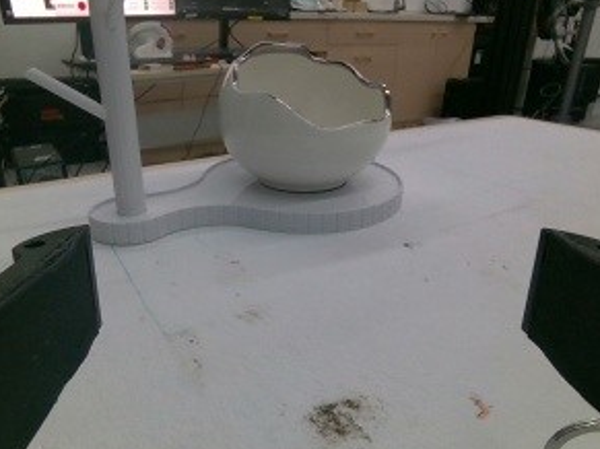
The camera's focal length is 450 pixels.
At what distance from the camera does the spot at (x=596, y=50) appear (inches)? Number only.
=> 163.6
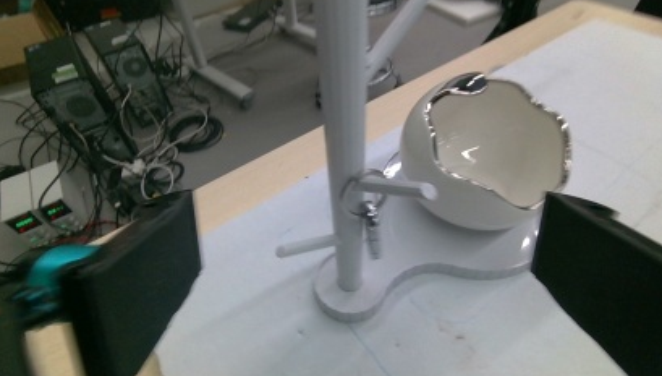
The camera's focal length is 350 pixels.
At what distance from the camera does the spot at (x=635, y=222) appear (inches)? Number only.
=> 12.7
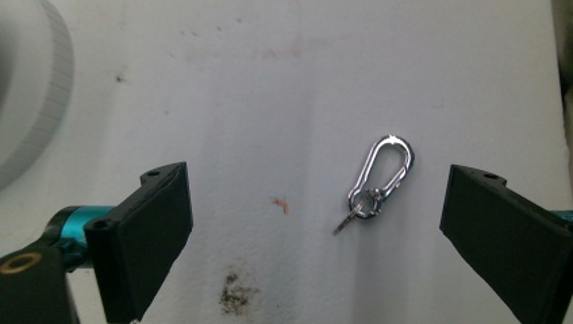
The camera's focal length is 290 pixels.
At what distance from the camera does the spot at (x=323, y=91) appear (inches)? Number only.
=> 6.8
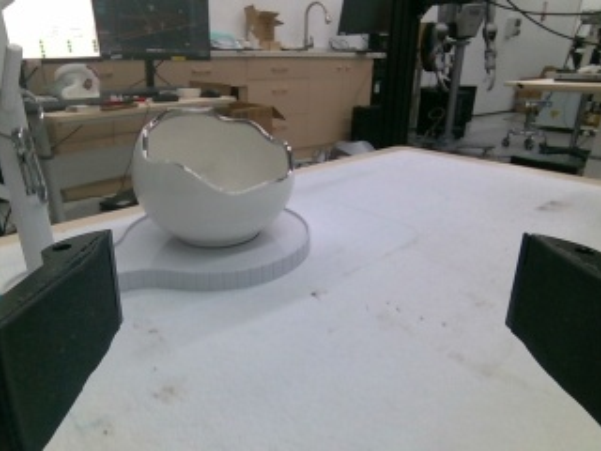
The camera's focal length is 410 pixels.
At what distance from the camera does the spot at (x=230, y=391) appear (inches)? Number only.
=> 8.2
